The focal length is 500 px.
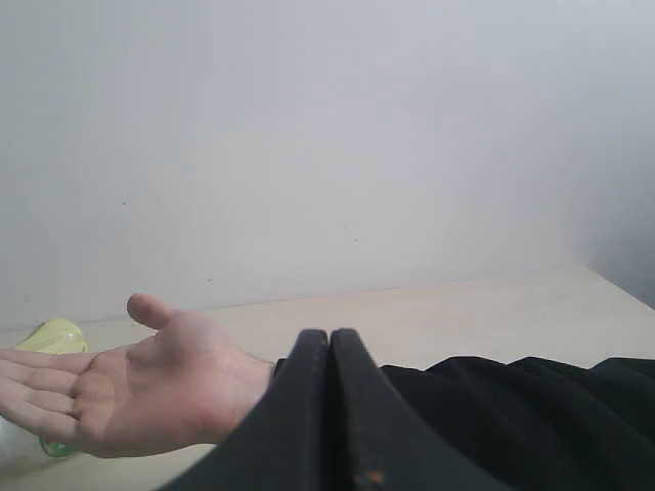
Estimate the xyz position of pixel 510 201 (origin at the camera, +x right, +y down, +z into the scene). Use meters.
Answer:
(0.260, -0.035, 0.715)

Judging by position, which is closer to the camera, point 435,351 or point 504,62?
point 435,351

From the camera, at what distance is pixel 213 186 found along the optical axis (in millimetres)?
671

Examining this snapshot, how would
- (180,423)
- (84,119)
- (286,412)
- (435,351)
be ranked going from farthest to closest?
(84,119), (435,351), (180,423), (286,412)

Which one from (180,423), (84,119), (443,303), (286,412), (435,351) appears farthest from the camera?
(443,303)

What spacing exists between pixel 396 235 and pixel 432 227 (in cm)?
5.2

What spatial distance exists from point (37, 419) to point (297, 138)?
0.460m

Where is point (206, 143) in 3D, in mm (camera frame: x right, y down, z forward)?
(-154, -106, 651)

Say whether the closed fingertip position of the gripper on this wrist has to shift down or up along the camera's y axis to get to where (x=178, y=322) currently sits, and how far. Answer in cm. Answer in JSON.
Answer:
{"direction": "down", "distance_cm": 2.5}

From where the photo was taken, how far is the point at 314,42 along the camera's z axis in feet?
2.035

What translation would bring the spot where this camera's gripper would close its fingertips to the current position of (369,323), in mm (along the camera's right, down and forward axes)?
(55, 91, 522)

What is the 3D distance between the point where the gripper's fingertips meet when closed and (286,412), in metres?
0.041

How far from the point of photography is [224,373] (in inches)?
11.13

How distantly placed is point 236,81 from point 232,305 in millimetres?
310

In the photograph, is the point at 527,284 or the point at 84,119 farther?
the point at 527,284

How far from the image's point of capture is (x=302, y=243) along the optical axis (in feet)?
2.328

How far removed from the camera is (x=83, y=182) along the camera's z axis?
0.654 m

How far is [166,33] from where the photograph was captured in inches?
23.72

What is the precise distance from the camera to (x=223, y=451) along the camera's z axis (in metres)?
0.069

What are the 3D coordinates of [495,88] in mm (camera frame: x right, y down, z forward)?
(221, -179, 659)

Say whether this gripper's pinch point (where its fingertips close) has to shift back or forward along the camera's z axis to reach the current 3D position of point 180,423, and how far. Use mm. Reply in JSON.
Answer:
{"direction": "forward", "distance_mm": 145}

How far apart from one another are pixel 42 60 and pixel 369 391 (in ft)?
2.152

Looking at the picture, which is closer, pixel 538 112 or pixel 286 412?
pixel 286 412

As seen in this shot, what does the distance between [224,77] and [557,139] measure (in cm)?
44.9

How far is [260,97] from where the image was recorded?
25.07 inches

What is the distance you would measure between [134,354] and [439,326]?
1.356 feet

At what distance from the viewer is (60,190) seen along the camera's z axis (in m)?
0.655
